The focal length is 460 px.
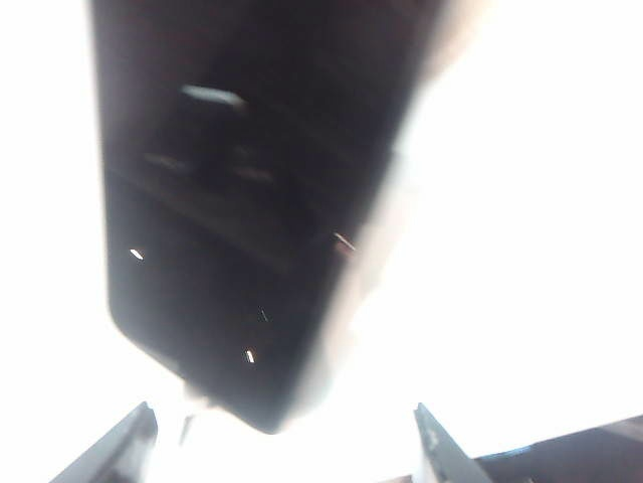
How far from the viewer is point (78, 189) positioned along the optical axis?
23.6 centimetres

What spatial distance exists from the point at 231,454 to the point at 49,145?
0.19 metres

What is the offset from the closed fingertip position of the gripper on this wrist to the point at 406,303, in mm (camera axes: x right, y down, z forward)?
(33, -18, 43)

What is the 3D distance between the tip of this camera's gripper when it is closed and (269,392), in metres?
0.07

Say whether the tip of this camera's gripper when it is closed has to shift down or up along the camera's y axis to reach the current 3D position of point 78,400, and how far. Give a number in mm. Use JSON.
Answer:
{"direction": "down", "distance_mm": 50}

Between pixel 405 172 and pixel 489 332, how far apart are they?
5.1 cm

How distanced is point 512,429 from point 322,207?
0.08 meters

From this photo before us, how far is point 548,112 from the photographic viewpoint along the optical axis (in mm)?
113

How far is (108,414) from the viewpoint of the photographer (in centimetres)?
23.3

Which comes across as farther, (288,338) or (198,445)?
(198,445)

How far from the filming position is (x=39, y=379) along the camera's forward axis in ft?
0.90

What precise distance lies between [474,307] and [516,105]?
0.06 m

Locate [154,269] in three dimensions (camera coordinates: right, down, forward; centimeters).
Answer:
(-6.0, 1.0, 15.8)

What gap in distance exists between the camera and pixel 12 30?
0.26m

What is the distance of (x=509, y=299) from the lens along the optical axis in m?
0.12

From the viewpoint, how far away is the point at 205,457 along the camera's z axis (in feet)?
0.63

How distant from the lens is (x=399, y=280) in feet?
0.46

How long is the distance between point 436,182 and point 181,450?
0.16 meters

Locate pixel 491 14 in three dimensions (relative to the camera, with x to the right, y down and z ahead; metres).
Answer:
(0.042, -0.058, 0.118)

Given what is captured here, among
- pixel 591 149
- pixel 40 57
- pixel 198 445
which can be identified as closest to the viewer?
pixel 591 149

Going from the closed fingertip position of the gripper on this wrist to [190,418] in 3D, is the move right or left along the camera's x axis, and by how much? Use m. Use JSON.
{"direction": "left", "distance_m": 0.050}

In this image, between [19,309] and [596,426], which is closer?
[596,426]

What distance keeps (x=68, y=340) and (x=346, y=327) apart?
0.592 feet

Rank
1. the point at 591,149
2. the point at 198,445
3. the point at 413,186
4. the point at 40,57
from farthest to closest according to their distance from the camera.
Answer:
the point at 40,57, the point at 198,445, the point at 413,186, the point at 591,149

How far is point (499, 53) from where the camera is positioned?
118mm

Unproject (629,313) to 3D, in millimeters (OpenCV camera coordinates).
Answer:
(70, 17, 107)

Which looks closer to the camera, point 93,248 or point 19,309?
point 93,248
